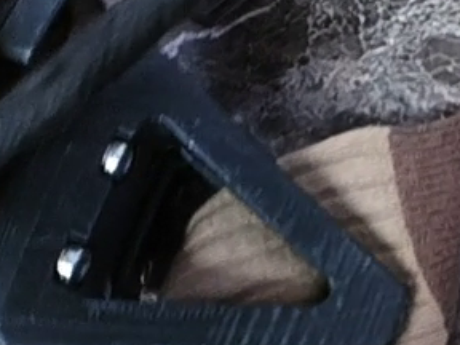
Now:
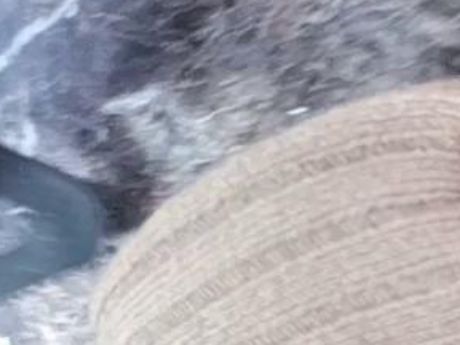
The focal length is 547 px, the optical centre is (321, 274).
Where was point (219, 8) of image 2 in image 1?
[295, 64]
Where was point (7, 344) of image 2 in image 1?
hidden
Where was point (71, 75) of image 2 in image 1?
hidden
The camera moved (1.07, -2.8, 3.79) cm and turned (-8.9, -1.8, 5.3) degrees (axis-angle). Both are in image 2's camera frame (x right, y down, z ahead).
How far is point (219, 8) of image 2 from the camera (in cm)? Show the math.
Match in image 1: (295, 64)
Lens distortion: too large to triangulate
Depth by eye ~ 9.7 cm
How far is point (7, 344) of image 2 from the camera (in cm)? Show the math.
Match in image 1: hidden, so can't triangulate
Depth by eye ~ 14.6 cm
